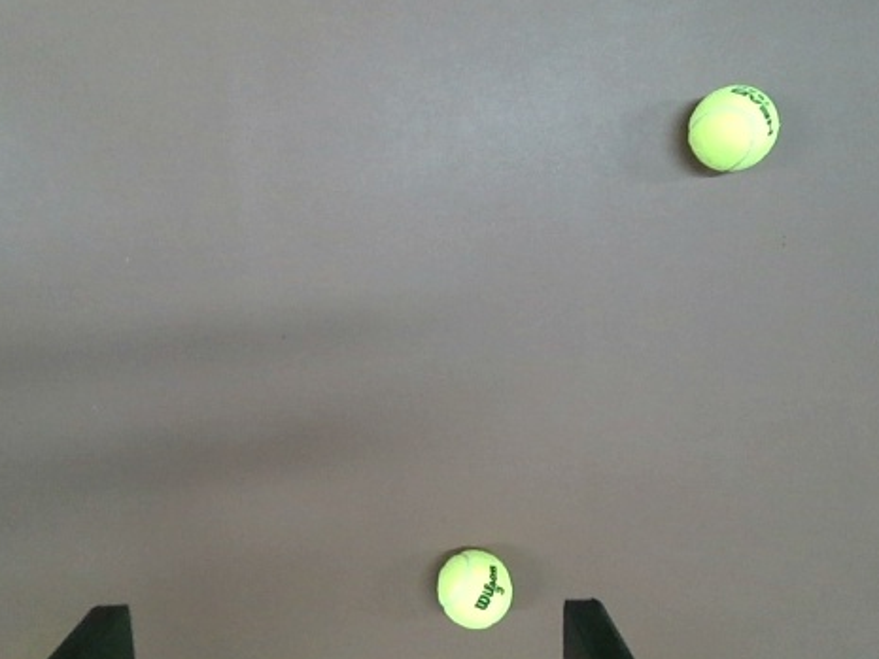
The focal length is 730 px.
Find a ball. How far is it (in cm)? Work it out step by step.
Pixel: (736, 121)
Edge pixels: (689, 128), (777, 128)
Size in pixels = 777 - 689 = 88 px
Actual size ~ 6.4 cm
Distance from the camera = focal length * actual size / size in pixels = 730 * 6.4 / 88 = 53.1 cm
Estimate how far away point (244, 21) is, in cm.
60.5
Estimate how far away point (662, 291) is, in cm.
64.4
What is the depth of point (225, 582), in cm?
70.9
